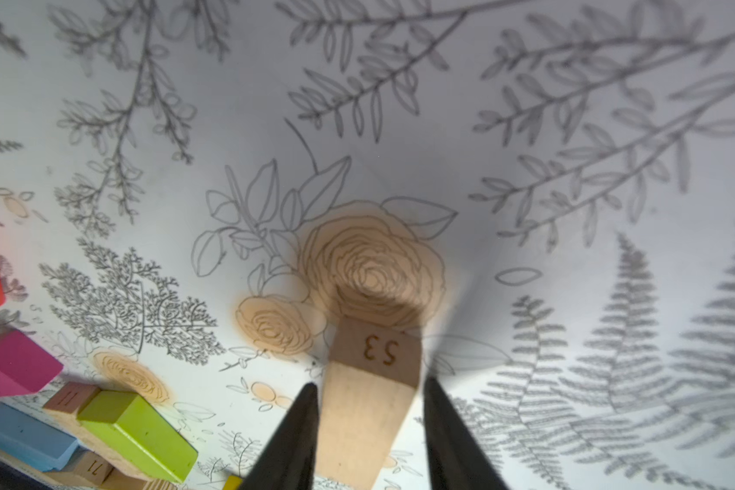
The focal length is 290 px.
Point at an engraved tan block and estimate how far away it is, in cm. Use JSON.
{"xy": [373, 369], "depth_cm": 7.7}
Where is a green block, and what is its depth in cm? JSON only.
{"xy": [117, 417], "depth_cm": 14.5}
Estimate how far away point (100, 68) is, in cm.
6.6
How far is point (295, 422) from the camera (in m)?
0.076
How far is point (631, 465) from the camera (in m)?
0.097
